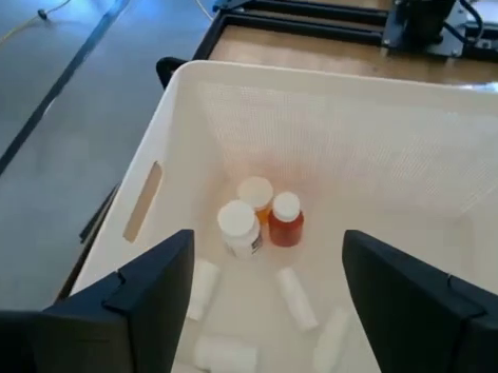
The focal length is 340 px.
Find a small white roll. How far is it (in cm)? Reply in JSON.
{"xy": [294, 297], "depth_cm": 42.1}
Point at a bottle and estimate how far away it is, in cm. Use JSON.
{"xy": [285, 218], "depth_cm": 38.3}
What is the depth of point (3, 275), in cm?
135.4
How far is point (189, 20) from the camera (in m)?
1.996
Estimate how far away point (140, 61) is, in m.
1.870
